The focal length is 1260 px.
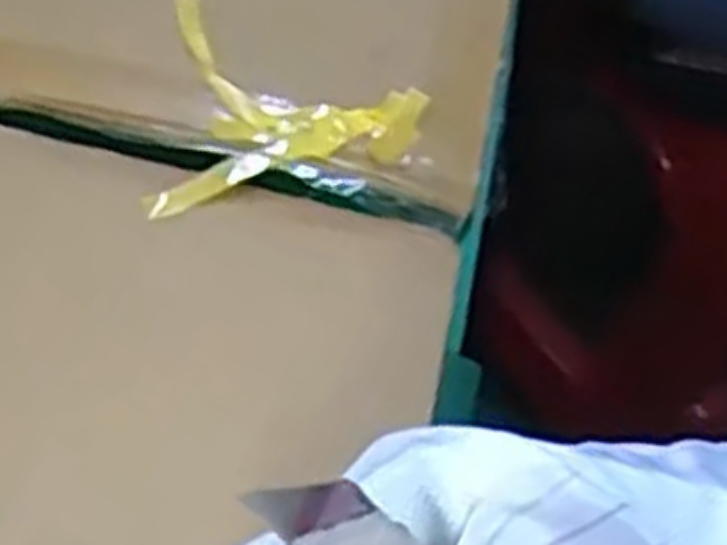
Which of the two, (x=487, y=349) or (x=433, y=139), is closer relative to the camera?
(x=433, y=139)

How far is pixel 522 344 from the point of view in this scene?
1051mm

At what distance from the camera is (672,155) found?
34.32 inches

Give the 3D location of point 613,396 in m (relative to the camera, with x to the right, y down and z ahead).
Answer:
(0.205, 0.102, 1.058)

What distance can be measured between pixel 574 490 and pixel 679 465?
0.143 ft

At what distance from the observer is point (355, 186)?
1.300 feet

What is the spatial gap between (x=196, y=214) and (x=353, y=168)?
0.052 metres

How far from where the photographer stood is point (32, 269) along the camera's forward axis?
1.241 ft

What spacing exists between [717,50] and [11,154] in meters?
0.509

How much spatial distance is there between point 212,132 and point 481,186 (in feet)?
0.291

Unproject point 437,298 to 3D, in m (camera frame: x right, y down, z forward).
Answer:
(0.022, 0.008, 0.390)

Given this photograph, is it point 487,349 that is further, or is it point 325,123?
point 487,349

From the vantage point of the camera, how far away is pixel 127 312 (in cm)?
38.2

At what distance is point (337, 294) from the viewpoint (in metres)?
0.388

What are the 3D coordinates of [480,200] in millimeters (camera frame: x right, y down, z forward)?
(37, -23, 411)

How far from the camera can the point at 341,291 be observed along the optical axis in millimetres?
389

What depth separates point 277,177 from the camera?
1.312 feet

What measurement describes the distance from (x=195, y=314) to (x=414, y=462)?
133 mm

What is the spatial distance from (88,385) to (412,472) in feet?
0.461

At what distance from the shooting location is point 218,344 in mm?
382

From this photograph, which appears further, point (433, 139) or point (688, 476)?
point (433, 139)

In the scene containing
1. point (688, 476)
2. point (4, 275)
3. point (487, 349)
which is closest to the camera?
point (688, 476)

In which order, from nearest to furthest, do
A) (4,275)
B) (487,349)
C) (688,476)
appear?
(688,476), (4,275), (487,349)
